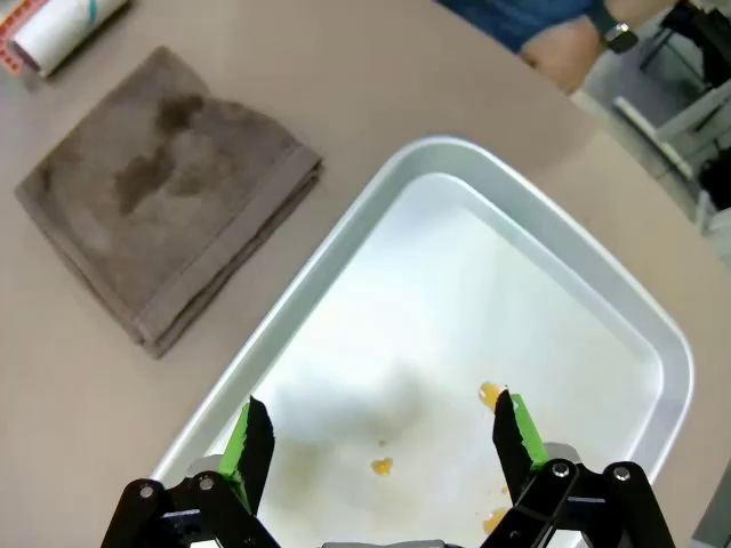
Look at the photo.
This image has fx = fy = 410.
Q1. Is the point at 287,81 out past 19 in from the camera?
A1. no

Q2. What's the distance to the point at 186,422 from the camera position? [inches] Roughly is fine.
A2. about 9 in

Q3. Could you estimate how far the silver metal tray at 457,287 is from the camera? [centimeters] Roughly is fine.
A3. about 26 cm

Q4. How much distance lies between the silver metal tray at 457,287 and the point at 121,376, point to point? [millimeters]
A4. about 221 mm

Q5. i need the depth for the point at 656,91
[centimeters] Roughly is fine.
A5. about 145 cm

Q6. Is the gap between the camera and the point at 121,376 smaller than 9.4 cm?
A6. no

